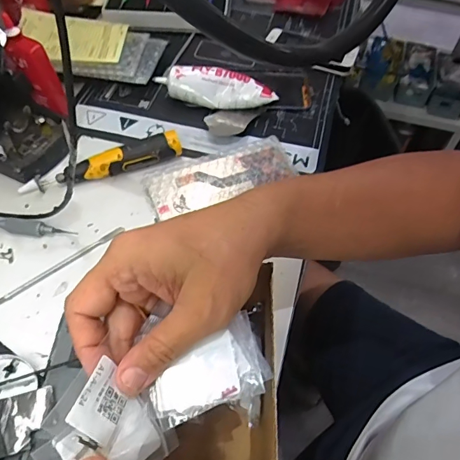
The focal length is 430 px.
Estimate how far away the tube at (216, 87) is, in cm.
55.1
